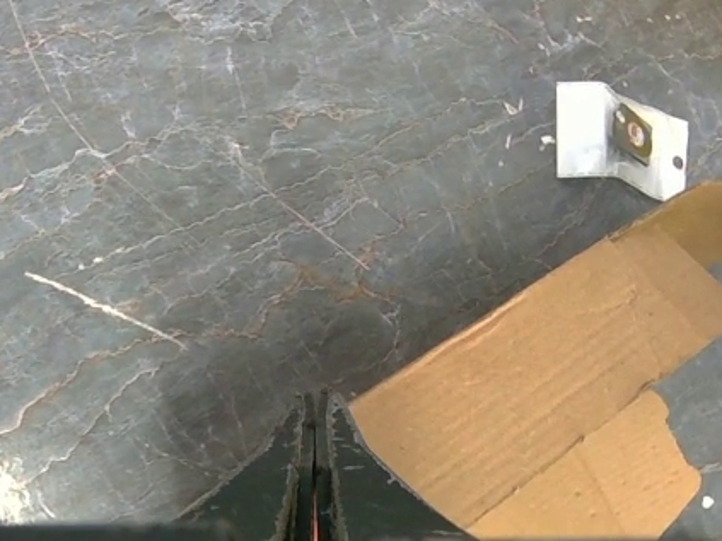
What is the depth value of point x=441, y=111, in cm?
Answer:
~33.6 cm
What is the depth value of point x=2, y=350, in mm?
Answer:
~250 mm
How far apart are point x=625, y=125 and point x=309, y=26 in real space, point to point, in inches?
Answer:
~6.6 in
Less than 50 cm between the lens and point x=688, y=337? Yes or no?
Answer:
Yes
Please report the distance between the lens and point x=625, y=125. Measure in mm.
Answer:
~356 mm
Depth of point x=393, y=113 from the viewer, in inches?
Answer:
~12.9 in
